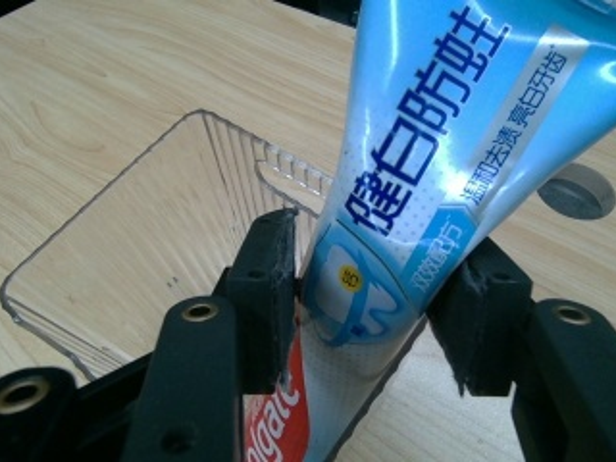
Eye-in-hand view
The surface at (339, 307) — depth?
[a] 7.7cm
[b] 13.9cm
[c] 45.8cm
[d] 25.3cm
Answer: a
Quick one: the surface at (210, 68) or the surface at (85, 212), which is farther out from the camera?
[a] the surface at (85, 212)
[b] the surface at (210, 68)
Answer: b
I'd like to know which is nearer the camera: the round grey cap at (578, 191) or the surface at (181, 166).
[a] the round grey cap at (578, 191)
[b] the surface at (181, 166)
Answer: b
